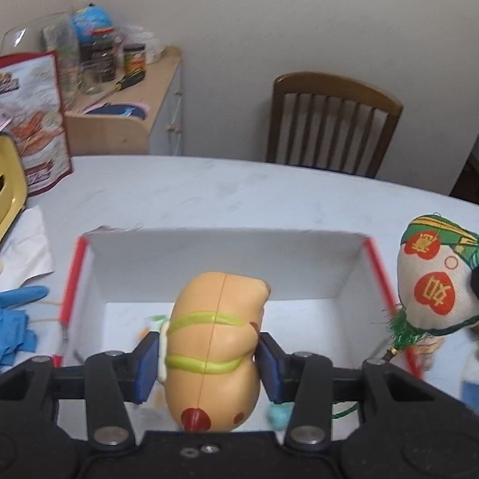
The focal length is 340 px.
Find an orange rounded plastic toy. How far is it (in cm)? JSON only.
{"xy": [211, 383], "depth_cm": 12.5}
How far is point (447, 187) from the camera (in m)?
1.259
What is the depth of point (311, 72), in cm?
88.2
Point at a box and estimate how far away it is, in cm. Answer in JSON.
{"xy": [331, 304], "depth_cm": 37.7}
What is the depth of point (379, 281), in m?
0.276
